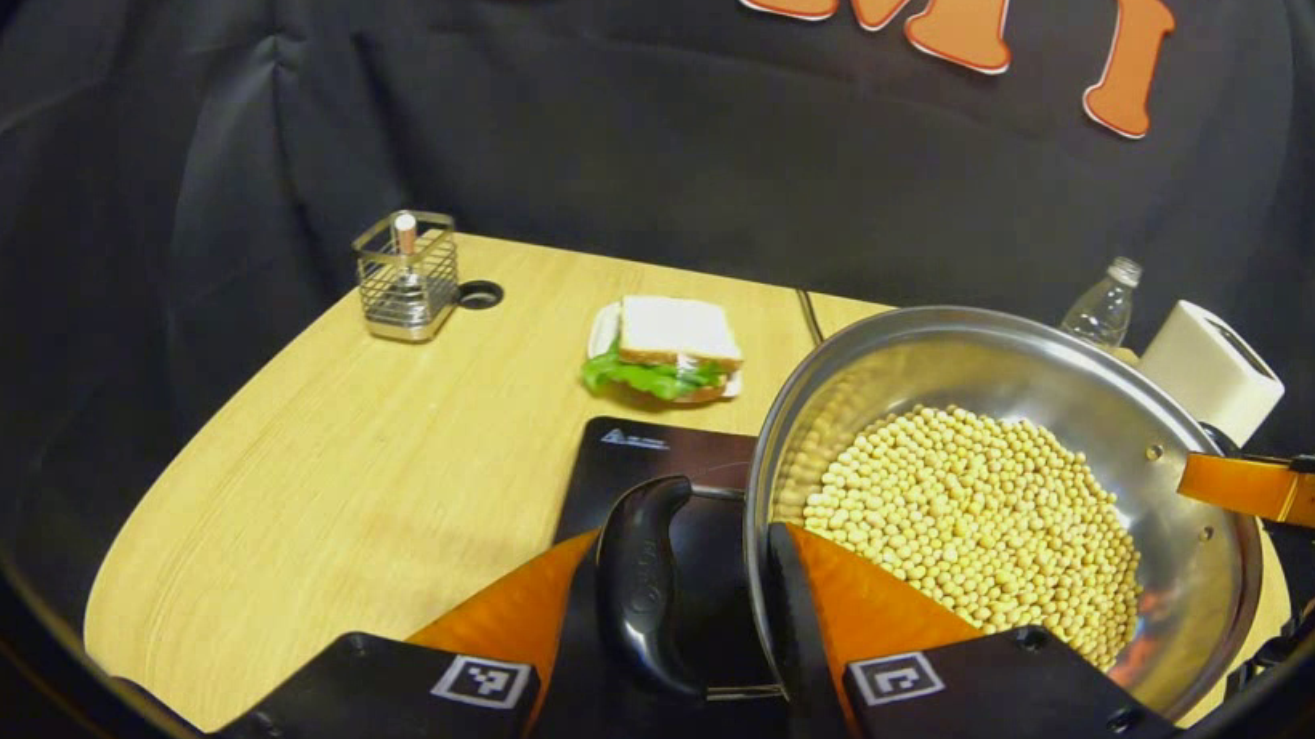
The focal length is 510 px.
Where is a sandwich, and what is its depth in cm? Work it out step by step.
Location: (672, 356)
Opposite edges: (611, 343), (741, 356)
Size in pixels = sqrt((741 - 611)**2 + (356 - 343)**2) = 131 px
Actual size ~ 11.5 cm
Depth = focal length * actual size / size in pixels = 510 * 11.5 / 131 = 44.8 cm
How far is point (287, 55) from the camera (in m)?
0.490
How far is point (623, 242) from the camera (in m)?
0.715
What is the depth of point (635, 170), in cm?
65.0
